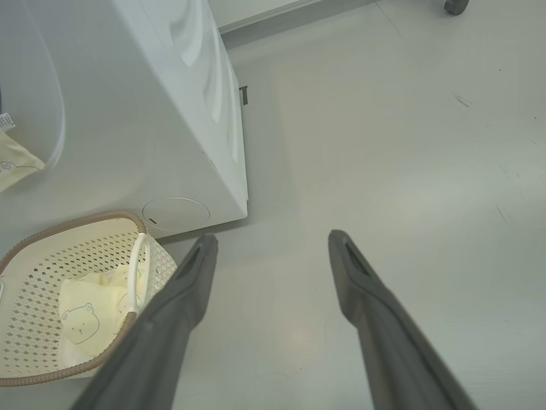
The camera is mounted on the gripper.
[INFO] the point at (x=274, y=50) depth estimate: 31.7 inches.
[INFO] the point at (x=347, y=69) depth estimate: 26.9 inches.
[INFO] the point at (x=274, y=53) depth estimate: 31.4 inches.
